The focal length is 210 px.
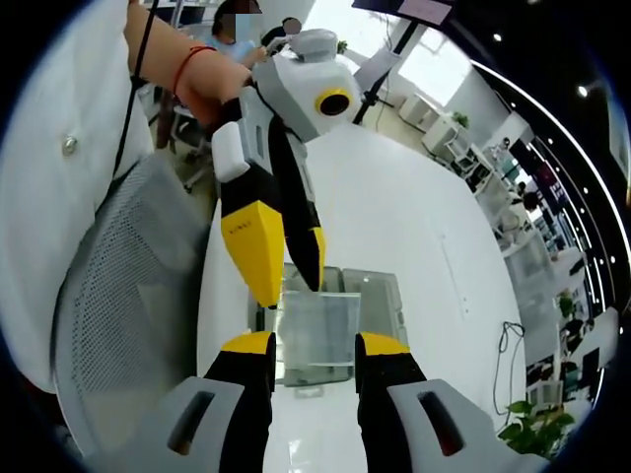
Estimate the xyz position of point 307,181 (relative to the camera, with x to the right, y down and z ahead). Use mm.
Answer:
(-8, -51, 174)

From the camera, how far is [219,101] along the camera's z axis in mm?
123

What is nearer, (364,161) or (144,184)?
(144,184)

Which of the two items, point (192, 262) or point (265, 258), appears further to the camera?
point (192, 262)

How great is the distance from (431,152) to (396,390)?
4104mm

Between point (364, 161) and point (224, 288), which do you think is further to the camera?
point (364, 161)

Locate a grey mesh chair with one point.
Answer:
[129, 297]

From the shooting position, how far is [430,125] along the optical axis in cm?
367.7

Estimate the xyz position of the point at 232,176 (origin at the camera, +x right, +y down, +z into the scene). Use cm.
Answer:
(-3.9, -3.0, 8.8)

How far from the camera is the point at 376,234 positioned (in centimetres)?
43.5

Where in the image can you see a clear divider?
(315, 336)

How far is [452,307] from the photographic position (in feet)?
1.357

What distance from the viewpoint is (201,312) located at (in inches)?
9.40

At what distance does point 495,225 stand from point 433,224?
160.9cm

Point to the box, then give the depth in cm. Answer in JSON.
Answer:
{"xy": [386, 306], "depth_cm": 32.3}

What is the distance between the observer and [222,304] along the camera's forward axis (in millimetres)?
257

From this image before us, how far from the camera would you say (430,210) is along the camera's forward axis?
1.944 ft

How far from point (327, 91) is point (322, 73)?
0.046ft

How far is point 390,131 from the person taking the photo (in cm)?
299.9

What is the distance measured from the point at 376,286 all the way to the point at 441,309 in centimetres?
21.2
